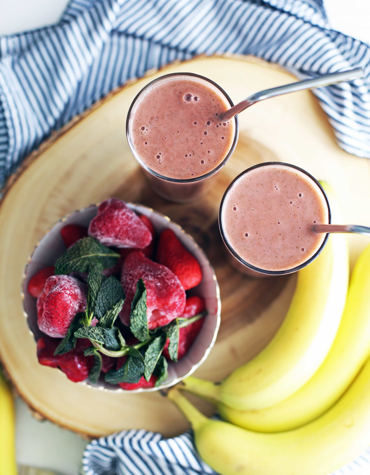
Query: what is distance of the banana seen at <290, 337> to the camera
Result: In camera coordinates, the banana seen at <290, 337> has a depth of 40.2 centimetres.
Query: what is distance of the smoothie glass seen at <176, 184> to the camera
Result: In camera coordinates, the smoothie glass seen at <176, 184> has a depth of 39.1 centimetres.
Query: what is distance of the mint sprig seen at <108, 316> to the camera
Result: In camera coordinates, the mint sprig seen at <108, 316> has a depth of 35.5 centimetres.
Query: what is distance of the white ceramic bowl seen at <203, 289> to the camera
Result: In camera coordinates, the white ceramic bowl seen at <203, 289> has a depth of 42.1 centimetres.
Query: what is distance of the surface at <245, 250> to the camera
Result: In camera coordinates, the surface at <245, 250> has a depth of 38.2 centimetres.
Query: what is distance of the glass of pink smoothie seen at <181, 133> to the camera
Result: In camera coordinates, the glass of pink smoothie seen at <181, 133> has a depth of 38.9 centimetres.
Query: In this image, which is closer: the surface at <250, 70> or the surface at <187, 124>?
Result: Comparing how far the surface at <250, 70> and the surface at <187, 124> are from the camera, the nearer is the surface at <187, 124>.
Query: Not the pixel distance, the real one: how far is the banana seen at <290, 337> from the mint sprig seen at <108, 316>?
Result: The estimated distance from the mint sprig seen at <108, 316> to the banana seen at <290, 337> is 14.4 centimetres.
